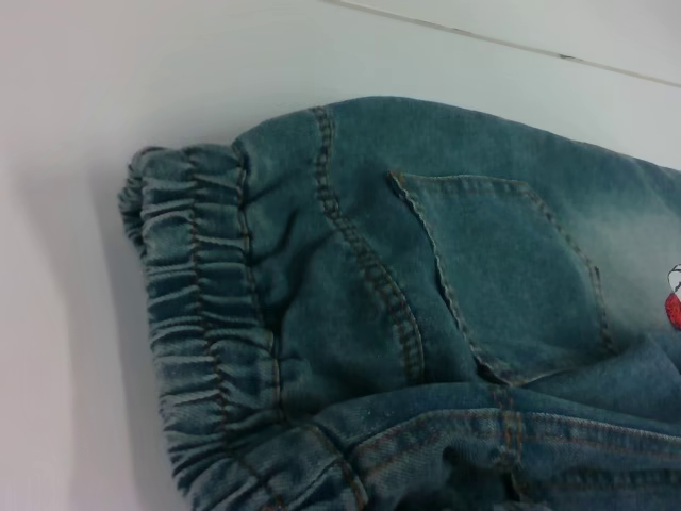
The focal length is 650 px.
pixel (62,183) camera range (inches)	9
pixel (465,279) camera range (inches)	12
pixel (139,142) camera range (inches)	10
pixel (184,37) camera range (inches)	12
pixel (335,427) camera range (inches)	9
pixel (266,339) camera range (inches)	9
